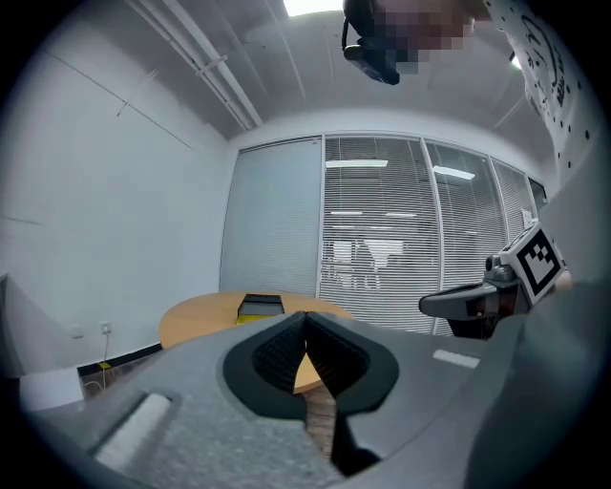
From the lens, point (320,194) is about 137 centimetres away.
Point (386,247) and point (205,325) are 136 centimetres apart.
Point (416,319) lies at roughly 102 centimetres from the camera.
